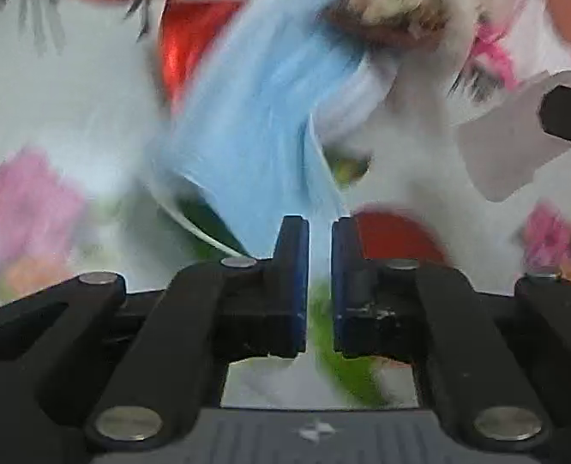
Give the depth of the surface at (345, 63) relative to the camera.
~26 centimetres
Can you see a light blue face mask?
Yes
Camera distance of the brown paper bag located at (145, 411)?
Not in view
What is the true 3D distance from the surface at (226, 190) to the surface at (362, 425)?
~16 centimetres
